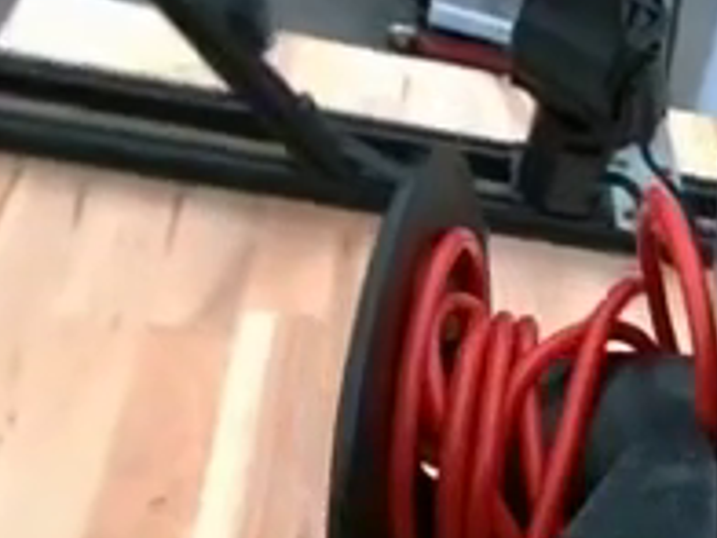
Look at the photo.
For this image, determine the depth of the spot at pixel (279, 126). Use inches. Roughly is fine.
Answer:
27 inches
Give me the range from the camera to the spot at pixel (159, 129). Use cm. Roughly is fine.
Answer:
74 centimetres
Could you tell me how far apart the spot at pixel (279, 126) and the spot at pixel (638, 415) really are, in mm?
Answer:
597 millimetres
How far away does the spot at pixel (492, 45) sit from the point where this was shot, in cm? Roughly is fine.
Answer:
227 centimetres
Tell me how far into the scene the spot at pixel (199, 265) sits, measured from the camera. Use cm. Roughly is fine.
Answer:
67 centimetres
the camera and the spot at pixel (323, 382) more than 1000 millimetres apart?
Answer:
No
